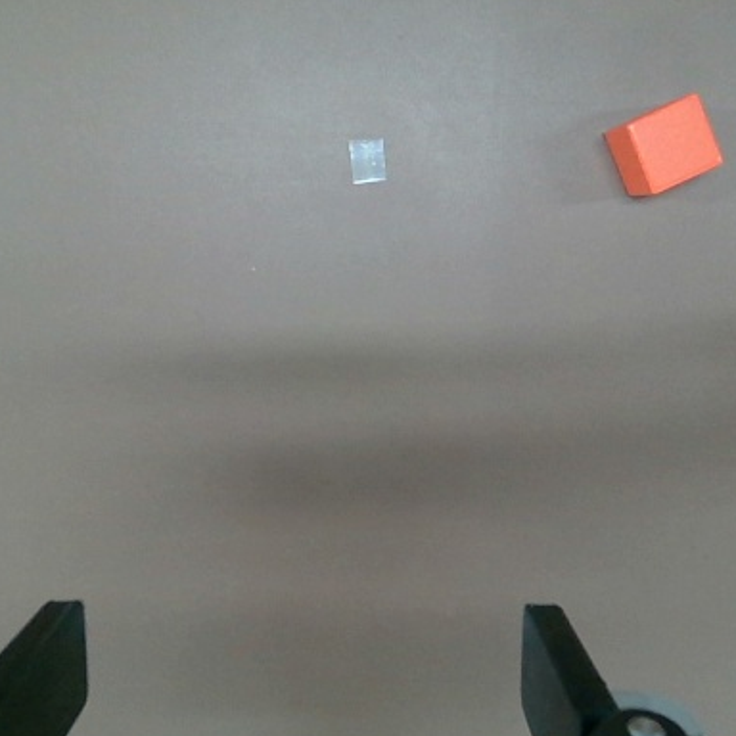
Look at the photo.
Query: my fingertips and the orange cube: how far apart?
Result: 42.0 cm.
